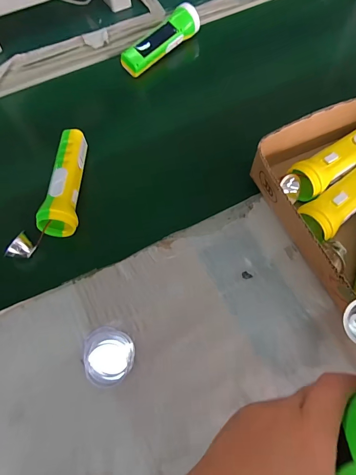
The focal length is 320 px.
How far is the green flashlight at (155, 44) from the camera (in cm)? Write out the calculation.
Edge pixels: (125, 70), (197, 10)
Real span ≈ 16.9 cm
Span in the image = √((197 - 125)² + (70 - 10)²) = 94 px
Distance = focal length × real span / span in the image = 320 × 16.9 / 94 = 57.5 cm
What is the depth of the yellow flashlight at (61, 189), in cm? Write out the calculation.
Edge pixels: (82, 132), (50, 236)
Real span ≈ 15.5 cm
Span in the image = √((82 - 50)² + (236 - 132)²) = 109 px
Distance = focal length × real span / span in the image = 320 × 15.5 / 109 = 45.5 cm
